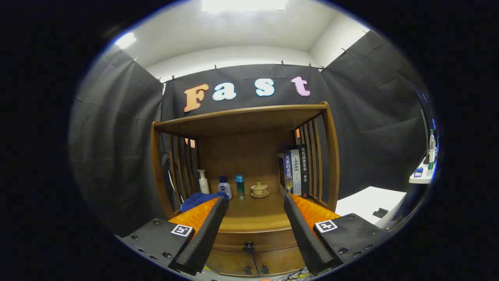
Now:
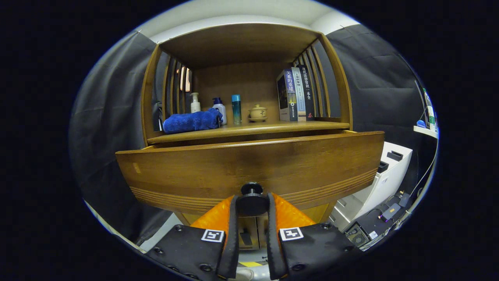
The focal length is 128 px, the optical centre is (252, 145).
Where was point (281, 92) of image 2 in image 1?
[281, 171]
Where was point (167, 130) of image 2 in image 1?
hidden
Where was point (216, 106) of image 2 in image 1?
[222, 184]
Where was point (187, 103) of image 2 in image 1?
[195, 178]
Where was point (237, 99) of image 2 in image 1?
[240, 180]
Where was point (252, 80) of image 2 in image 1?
[254, 154]
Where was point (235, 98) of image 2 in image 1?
[239, 179]
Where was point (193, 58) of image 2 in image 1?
[196, 134]
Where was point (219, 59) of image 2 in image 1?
[221, 134]
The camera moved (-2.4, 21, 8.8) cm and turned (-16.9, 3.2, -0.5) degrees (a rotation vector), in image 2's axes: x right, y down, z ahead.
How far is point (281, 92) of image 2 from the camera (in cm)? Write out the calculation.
Same point in image 1: (281, 171)
Lens distortion: too large to triangulate
Estimated depth ~ 46.6 cm
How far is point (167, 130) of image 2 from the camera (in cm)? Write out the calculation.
Same point in image 1: hidden, so can't triangulate
Estimated depth ~ 28.7 cm
